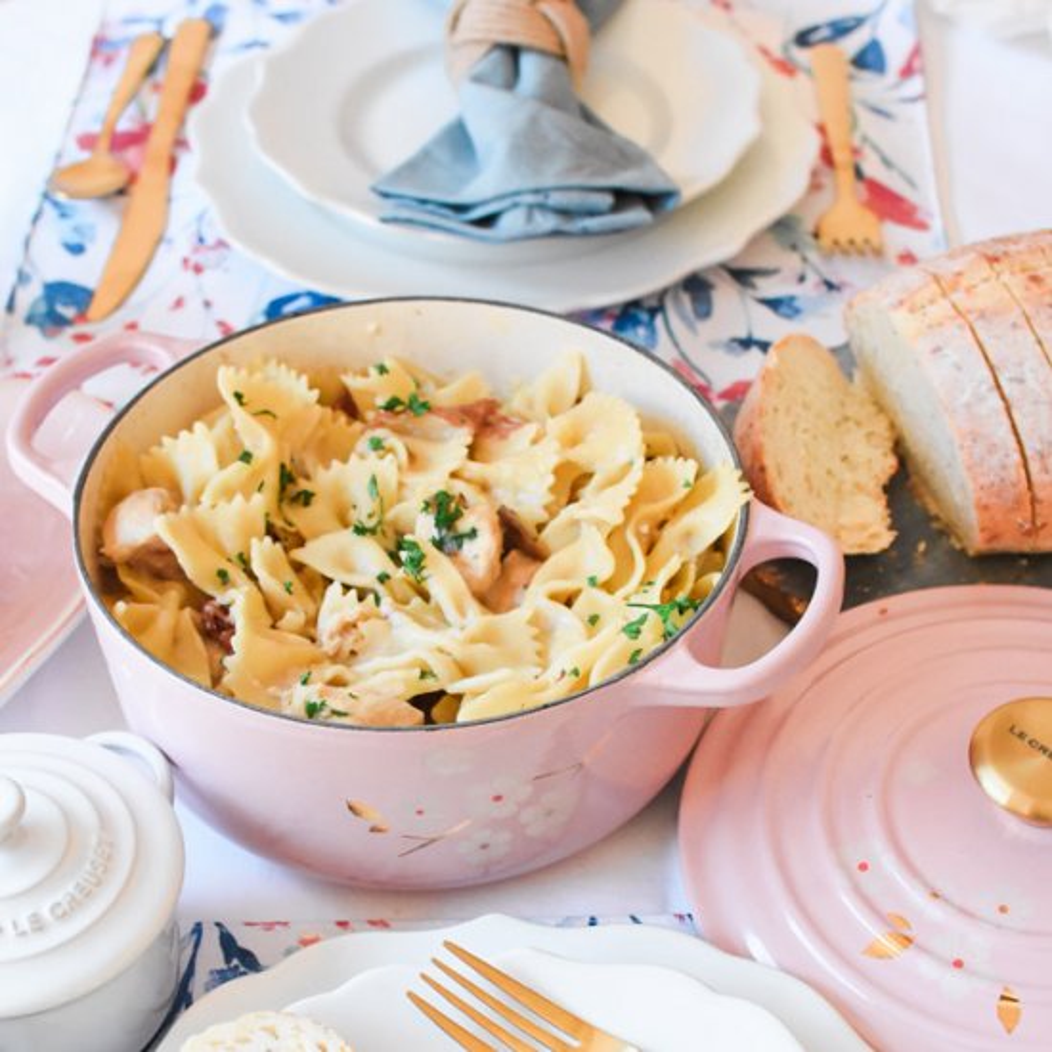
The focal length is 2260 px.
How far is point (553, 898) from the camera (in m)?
0.760
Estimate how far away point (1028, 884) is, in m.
0.729
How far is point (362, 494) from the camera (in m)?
0.818
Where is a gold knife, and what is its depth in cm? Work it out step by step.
Pixel: (152, 176)
Opposite edges: (106, 314), (201, 20)
Apparent size = √((201 − 106)² + (314 − 20)²) = 309 px
Real size ≈ 14.1 cm
Distance from the camera = focal length × real size / apparent size = 2260 × 14.1 / 309 = 103.1 cm
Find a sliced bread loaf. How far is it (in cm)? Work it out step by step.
Pixel: (945, 410)
Opposite edges: (884, 280), (1012, 549)
Apparent size = √((1012 − 884)² + (549 − 280)²) = 298 px
Real size ≈ 11.3 cm
Distance from the camera = focal length × real size / apparent size = 2260 × 11.3 / 298 = 85.7 cm
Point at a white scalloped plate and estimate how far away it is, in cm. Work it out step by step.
Pixel: (488, 268)
Opposite edges: (219, 217), (787, 211)
Apparent size = √((787 − 219)² + (217 − 211)²) = 568 px
Real size ≈ 24.7 cm
Distance from the camera = focal length × real size / apparent size = 2260 × 24.7 / 568 = 98.3 cm
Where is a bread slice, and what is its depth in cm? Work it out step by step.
Pixel: (817, 446)
Opposite edges: (771, 349), (871, 551)
Apparent size = √((871 − 771)² + (551 − 349)²) = 225 px
Real size ≈ 8.7 cm
Distance from the camera = focal length × real size / apparent size = 2260 × 8.7 / 225 = 87.4 cm
